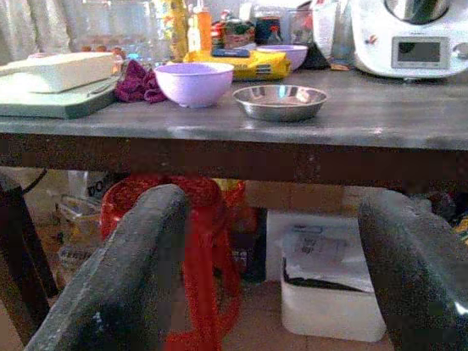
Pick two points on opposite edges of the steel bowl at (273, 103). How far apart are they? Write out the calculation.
Physical size: about 12.4 cm
Opposite edges: (239, 103), (322, 103)
Size in pixels = 322 - 239 = 83 px
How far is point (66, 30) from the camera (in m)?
1.102
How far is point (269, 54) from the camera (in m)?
0.785
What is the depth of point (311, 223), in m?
1.066
